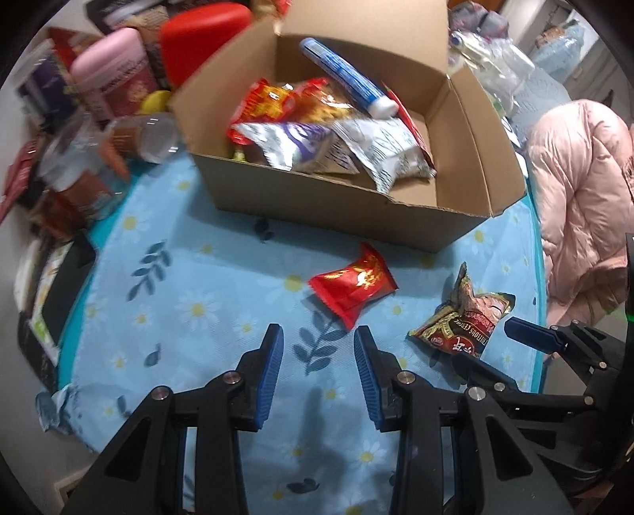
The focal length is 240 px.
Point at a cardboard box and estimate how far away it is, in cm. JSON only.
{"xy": [487, 178], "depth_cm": 15.9}
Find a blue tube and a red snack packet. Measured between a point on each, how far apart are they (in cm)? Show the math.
Blue tube: at (381, 108), depth ≈ 19.9 cm
Red snack packet: at (344, 290), depth ≈ 18.6 cm
Difference across the image ≈ 18.3 cm
Depth difference = 19.9 - 18.6 = 1.3 cm
Straight-line distance = sqrt(difference across the image^2 + depth difference^2) = sqrt(18.3^2 + 1.3^2) = 18.3 cm
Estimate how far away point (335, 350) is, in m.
0.197
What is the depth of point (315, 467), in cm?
16.1
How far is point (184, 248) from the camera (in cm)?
20.5
